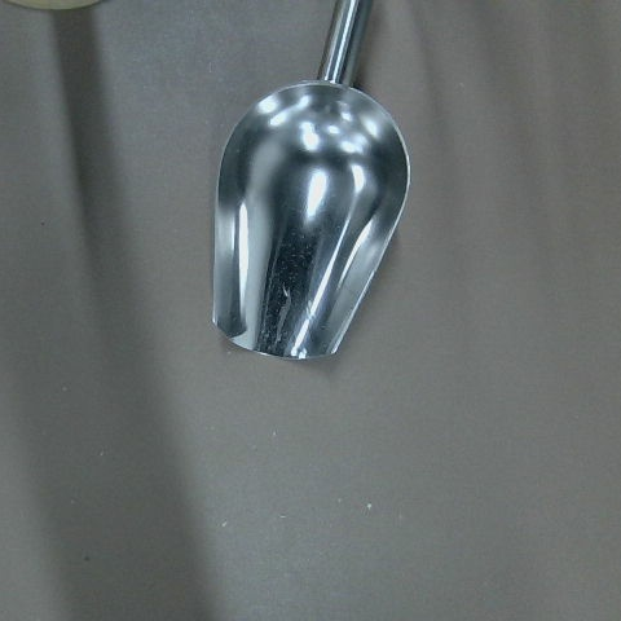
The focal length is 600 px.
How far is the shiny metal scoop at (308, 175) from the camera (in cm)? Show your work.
Real size ≈ 9.7 cm
Opposite edges: (226, 151), (402, 202)
Apparent size = √((402 − 226)² + (202 − 151)²) = 183 px
Depth = focal length × real size ÷ apparent size = 600 × 9.7 ÷ 183 = 31.8 cm
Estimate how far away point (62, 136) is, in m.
0.344
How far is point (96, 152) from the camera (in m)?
0.344
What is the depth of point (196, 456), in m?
0.348
